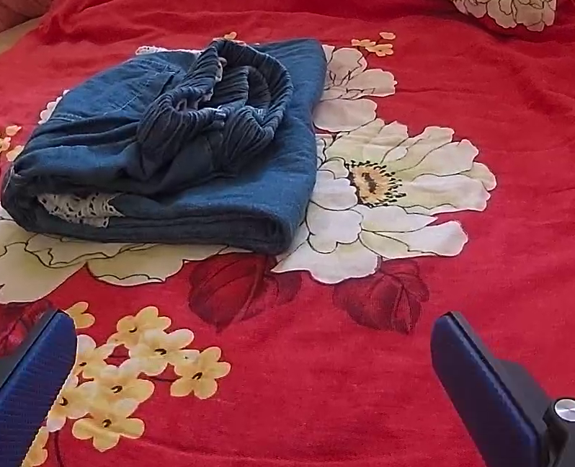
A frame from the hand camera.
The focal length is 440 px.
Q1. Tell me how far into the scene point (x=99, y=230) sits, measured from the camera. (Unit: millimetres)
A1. 236

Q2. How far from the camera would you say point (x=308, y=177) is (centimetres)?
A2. 24.0

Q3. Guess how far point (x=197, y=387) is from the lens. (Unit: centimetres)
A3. 16.1

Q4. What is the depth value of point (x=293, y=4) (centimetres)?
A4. 47.7

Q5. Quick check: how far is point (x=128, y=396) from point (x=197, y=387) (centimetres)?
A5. 2.8

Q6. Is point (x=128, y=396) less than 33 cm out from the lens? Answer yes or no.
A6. yes

